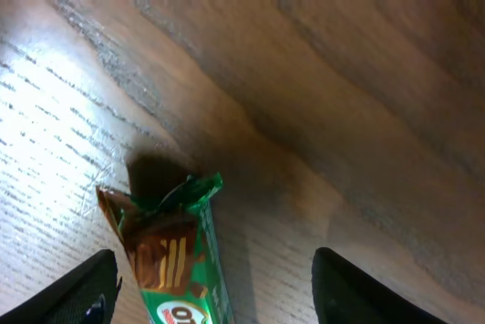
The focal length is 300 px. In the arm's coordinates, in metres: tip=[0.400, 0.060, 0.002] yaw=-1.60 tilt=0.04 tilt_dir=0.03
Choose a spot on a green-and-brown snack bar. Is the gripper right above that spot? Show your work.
Green-and-brown snack bar: at (172, 256)
Where the gripper would land: (210, 271)
Offset right in the picture ≈ -0.010 m
Offset up in the picture ≈ 0.013 m
Picture right, in the arm's axes = (cos(yaw), sin(yaw)) = (cos(-1.60), sin(-1.60)) = (-0.029, -1.000)
Picture up, in the arm's axes = (-sin(yaw), cos(yaw)) = (1.000, -0.029)
Move = offset right × picture right + offset up × picture up = -0.010 × (-0.029, -1.000) + 0.013 × (1.000, -0.029) = (0.013, 0.010) m
Target = tip + move = (0.400, 0.060) + (0.013, 0.010) = (0.413, 0.070) m
Length of the move = √(0.013² + 0.010²) = 0.016 m
Lined up (within 0.02 m)? 0.016 < 0.02, so yes
